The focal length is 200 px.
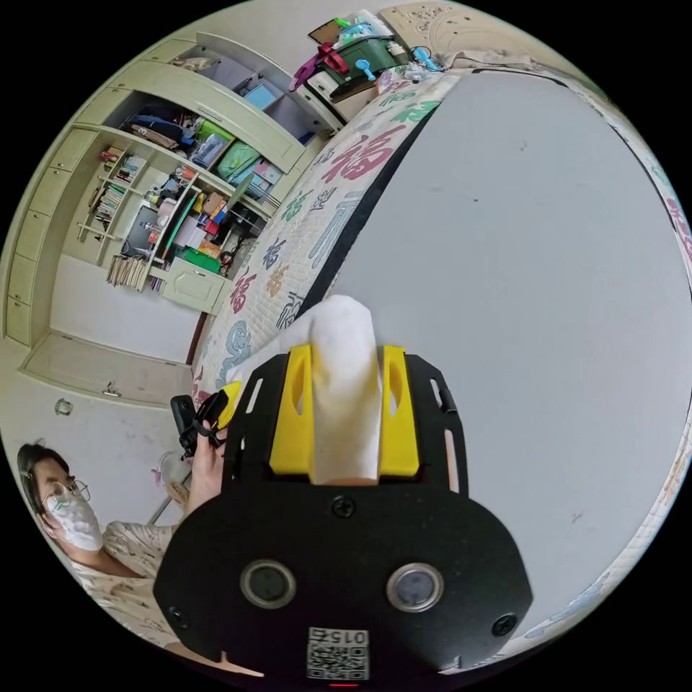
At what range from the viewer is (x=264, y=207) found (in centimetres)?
205.1

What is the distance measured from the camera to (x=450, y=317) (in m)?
0.19

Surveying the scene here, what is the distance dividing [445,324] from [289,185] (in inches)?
116.31

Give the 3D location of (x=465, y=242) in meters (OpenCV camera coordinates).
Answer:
(0.141, -0.125, 0.188)

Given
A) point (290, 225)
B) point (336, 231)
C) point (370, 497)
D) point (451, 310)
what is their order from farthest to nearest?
1. point (290, 225)
2. point (336, 231)
3. point (451, 310)
4. point (370, 497)

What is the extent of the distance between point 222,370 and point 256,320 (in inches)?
8.51

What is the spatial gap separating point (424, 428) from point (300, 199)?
73.0 centimetres

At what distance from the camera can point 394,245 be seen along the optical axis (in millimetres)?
251

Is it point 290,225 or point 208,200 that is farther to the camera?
point 208,200

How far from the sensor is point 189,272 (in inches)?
77.12

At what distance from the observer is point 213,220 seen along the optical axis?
203.0cm

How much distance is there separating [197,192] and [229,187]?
1.338 ft

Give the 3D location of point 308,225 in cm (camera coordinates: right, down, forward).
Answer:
(-8.2, -31.3, 44.5)

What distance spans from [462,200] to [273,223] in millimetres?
644

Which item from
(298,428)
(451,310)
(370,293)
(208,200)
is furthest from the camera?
(208,200)

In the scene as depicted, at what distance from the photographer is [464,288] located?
0.603 feet

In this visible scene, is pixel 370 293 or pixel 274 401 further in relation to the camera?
pixel 370 293

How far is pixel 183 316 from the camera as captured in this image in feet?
8.57

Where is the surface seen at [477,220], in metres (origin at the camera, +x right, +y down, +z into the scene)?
(0.161, -0.156, 0.180)

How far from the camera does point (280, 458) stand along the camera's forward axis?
0.206ft

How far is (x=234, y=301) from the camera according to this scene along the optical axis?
24.12 inches

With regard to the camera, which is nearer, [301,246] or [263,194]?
[301,246]

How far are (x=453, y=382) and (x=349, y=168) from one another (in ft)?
1.97
